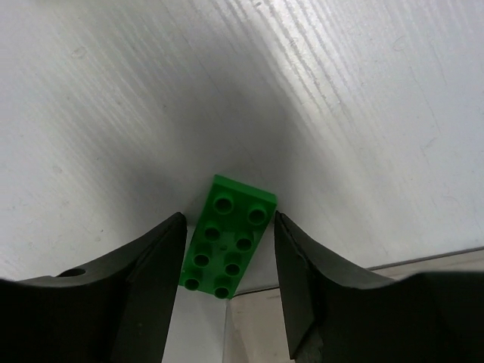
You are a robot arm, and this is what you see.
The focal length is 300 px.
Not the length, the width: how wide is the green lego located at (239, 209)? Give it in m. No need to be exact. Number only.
0.03
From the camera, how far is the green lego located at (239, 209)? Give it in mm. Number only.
139
